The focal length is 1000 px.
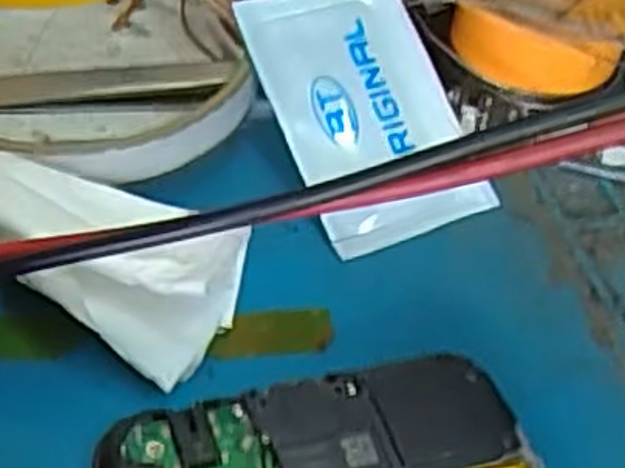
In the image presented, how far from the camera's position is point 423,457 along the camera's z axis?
0.17 metres

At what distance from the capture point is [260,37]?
0.22 meters

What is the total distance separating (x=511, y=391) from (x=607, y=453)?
1.8 centimetres

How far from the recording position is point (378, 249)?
21.2cm

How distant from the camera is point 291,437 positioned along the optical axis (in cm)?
16.9

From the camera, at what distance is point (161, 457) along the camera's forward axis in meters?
0.16

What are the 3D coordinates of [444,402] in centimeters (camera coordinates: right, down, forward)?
(2.2, 2.9, 17.9)

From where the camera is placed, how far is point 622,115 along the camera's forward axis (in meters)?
0.15

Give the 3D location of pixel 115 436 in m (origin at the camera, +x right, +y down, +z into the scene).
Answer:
(-0.033, 0.034, 0.166)

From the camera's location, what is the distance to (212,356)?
185 millimetres

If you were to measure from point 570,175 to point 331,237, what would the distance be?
0.06 metres

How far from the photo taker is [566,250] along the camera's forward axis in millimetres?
217

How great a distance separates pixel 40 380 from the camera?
0.577ft

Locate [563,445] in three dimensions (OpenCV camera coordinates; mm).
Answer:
(42, 36, 180)
